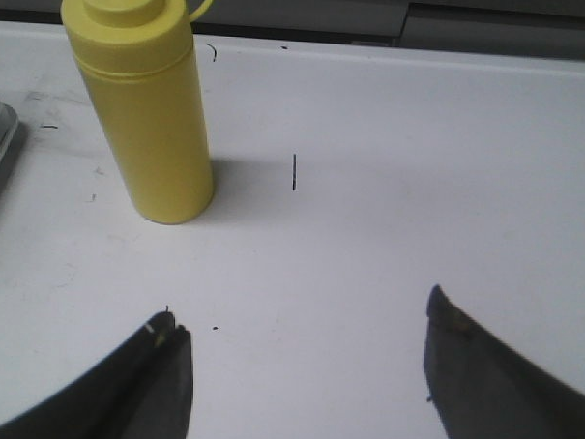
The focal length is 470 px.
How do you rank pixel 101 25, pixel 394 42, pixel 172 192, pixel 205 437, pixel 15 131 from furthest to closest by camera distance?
pixel 394 42, pixel 15 131, pixel 172 192, pixel 205 437, pixel 101 25

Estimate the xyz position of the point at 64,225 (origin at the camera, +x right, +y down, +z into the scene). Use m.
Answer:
(-0.167, 0.005, 0.353)

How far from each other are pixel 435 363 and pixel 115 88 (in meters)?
0.209

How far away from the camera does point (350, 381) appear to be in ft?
1.006

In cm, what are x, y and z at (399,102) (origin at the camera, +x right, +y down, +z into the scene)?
(10.1, -11.0, 44.8)

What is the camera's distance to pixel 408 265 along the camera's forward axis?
35.5 centimetres

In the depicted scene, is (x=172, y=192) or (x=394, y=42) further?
(x=394, y=42)

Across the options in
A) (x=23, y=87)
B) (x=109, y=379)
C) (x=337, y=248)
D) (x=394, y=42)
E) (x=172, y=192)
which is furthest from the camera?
(x=394, y=42)

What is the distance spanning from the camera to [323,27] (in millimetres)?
478

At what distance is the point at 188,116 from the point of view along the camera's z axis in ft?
0.921

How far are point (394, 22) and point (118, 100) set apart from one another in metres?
0.319

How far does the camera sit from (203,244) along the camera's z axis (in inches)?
13.89

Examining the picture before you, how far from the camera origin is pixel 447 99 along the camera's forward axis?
45.5 cm

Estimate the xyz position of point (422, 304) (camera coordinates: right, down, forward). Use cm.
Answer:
(9.2, 6.0, 33.9)

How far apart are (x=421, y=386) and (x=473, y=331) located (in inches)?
9.21

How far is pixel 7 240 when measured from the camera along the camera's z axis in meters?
0.343

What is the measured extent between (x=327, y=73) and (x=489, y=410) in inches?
16.50

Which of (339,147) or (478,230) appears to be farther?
(339,147)

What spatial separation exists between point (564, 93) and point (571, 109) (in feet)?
0.075

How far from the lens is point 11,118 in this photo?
376 millimetres

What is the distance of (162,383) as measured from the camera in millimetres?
97

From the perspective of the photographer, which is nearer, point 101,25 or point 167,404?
point 167,404

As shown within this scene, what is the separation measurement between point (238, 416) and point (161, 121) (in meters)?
0.180
